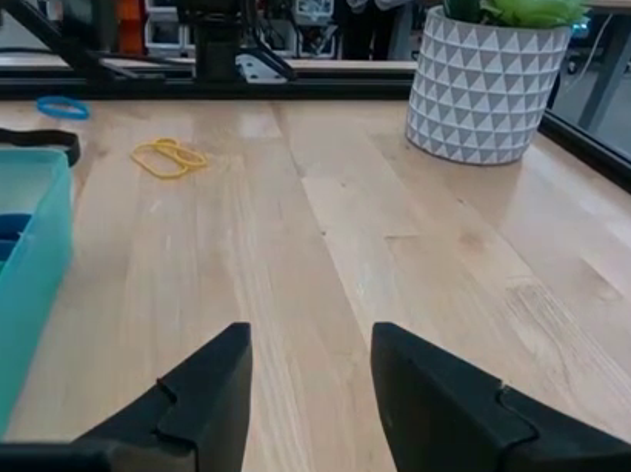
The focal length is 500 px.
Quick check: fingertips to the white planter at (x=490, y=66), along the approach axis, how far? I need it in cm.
I'd say 36.9 cm.
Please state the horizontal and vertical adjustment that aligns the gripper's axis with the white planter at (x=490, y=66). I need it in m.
Shift 0.189 m to the right and 0.059 m up.
